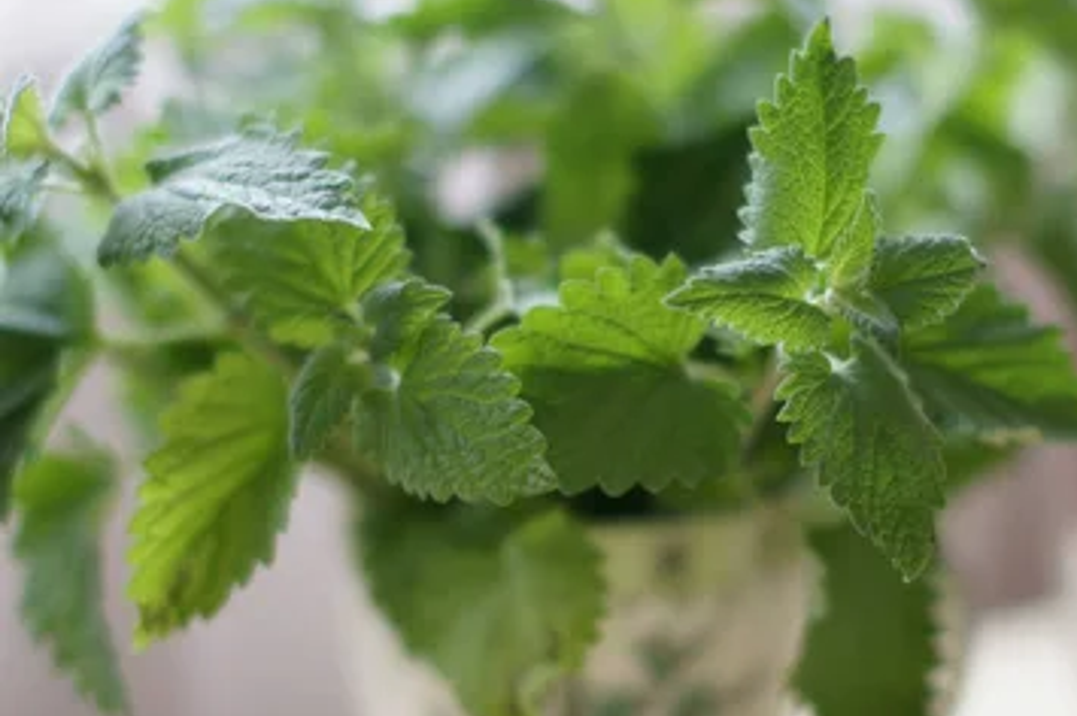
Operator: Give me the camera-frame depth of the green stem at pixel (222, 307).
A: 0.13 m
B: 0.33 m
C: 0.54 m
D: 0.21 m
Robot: C
